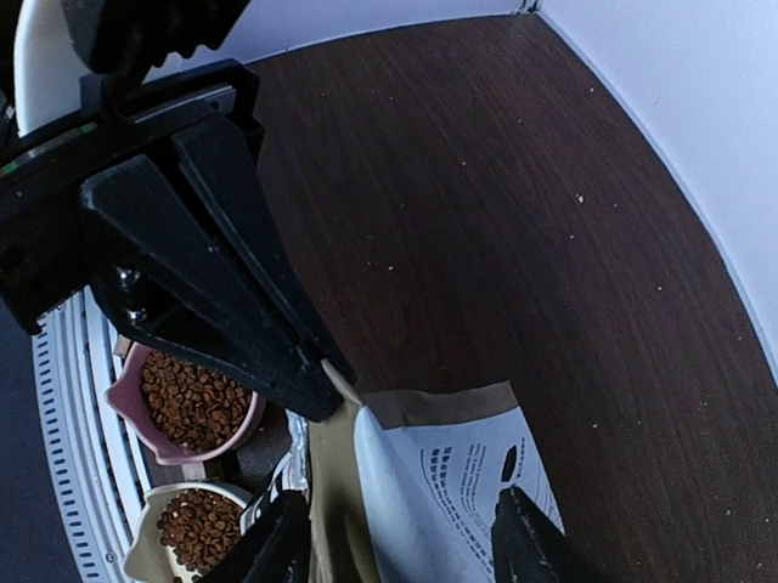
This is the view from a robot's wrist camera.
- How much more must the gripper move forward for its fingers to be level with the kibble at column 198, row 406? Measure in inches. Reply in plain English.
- The along-axis distance from the fingertips to the kibble at column 198, row 406 works out to 6.6 inches.
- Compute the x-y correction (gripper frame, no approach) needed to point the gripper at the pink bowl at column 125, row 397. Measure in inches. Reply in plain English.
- To center the pink bowl at column 125, row 397 on the tool axis, the gripper moves 8.9 inches to the left and 4.3 inches down.
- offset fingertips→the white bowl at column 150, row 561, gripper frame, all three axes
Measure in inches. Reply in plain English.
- Relative to the gripper's fingertips, the white bowl at column 150, row 561 is positioned 8.1 inches to the left, 8.6 inches down and 2.9 inches forward.
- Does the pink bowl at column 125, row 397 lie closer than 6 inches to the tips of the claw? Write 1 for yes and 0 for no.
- 0
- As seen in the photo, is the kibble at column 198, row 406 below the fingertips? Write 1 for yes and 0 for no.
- 0.
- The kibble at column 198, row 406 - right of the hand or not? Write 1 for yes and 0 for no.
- 0
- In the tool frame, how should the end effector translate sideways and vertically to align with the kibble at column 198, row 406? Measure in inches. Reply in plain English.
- The sideways and vertical offset from the gripper's axis to the kibble at column 198, row 406 is 6.2 inches to the left and 4.5 inches down.
